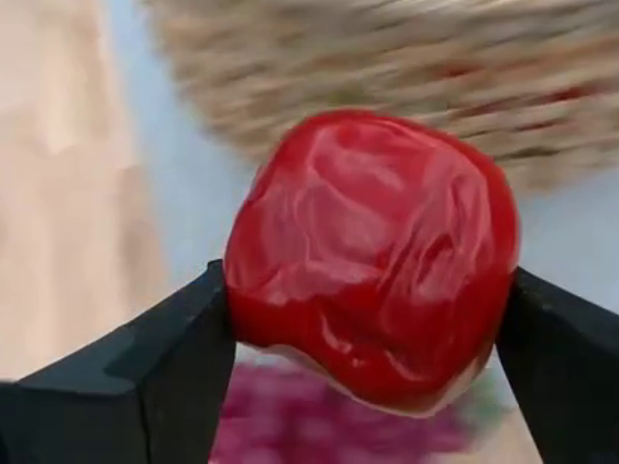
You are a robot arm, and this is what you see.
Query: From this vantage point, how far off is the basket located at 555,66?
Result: 124 mm
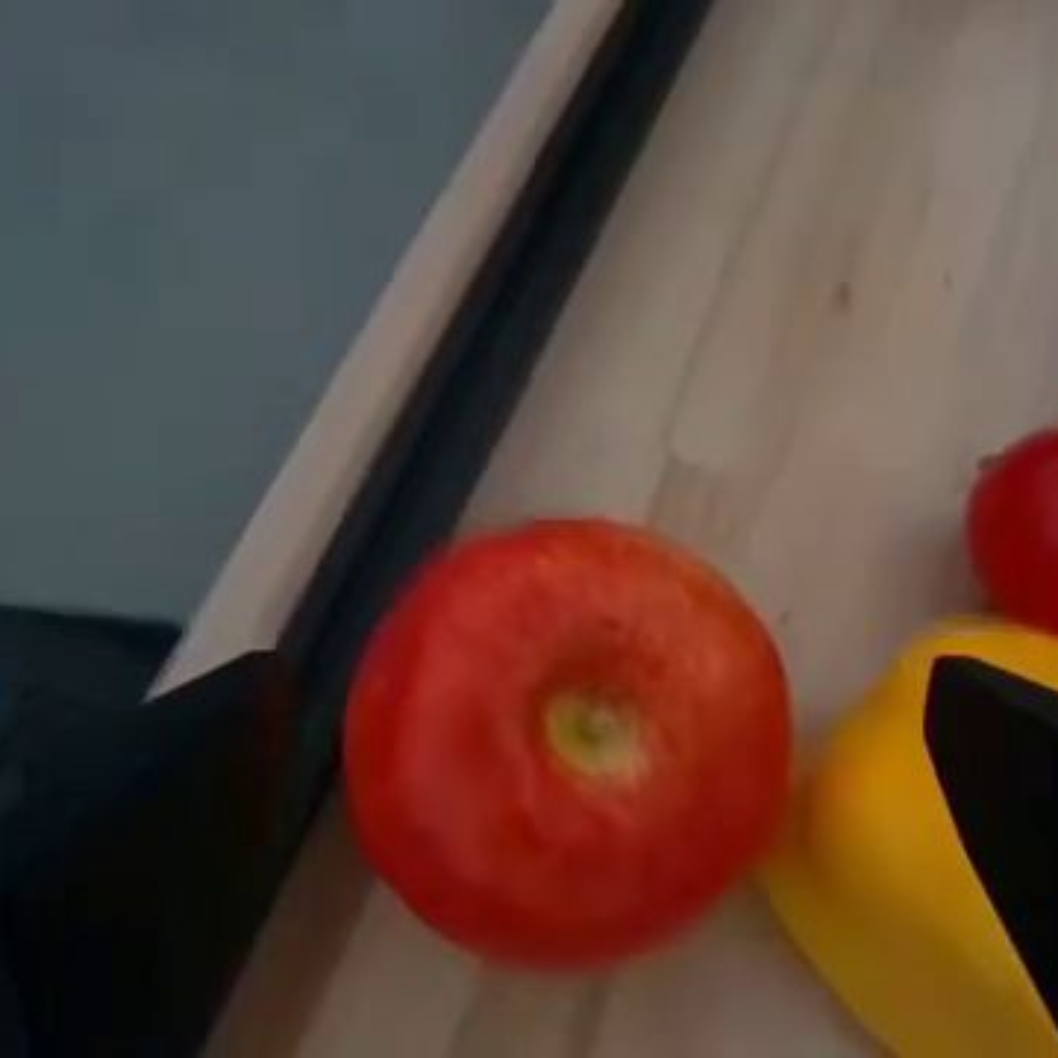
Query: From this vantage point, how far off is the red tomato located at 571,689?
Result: 132 mm
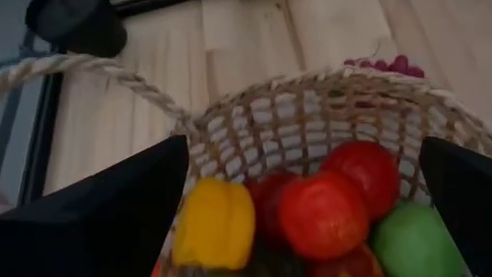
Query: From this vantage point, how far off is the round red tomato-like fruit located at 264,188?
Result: 329 mm
